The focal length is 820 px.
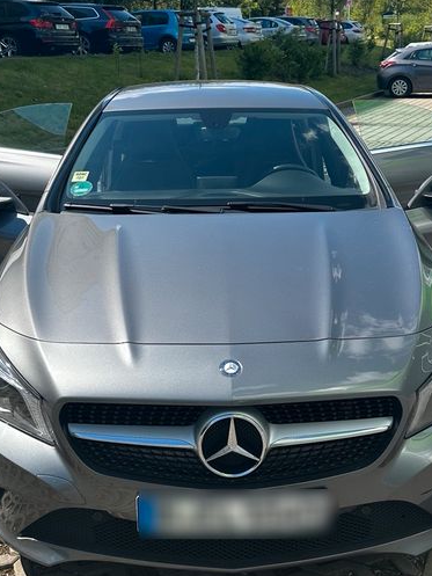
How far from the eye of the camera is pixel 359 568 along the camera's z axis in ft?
10.1

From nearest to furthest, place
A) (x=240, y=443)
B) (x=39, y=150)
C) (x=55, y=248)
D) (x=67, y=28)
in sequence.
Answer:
(x=240, y=443), (x=55, y=248), (x=39, y=150), (x=67, y=28)

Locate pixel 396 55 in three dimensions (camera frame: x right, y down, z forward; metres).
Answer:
(5.31, -6.85, 23.87)

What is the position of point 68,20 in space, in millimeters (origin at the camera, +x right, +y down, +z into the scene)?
(-3817, -6941, 21006)

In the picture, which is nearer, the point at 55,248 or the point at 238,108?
the point at 55,248

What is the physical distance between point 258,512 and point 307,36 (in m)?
27.0

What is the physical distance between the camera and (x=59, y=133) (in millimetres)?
4769

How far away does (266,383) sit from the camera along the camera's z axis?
95.5 inches

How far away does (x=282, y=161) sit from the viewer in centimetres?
377

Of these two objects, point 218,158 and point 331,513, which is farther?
point 218,158

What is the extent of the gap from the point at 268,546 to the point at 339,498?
27 centimetres

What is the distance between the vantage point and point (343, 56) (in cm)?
3144

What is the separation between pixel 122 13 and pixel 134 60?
2358mm

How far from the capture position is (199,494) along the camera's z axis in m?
2.43

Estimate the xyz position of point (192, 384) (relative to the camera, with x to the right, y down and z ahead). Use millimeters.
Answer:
(-67, 277, 2417)

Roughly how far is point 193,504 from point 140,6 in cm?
3791

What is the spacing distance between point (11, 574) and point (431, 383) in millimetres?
1636

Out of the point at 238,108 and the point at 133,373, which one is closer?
the point at 133,373

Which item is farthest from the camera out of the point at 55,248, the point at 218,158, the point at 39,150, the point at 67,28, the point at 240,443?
the point at 67,28

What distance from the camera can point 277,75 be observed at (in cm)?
2208

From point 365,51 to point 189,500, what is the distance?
31975 millimetres

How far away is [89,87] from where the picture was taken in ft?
58.6

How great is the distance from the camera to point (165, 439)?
95.4 inches
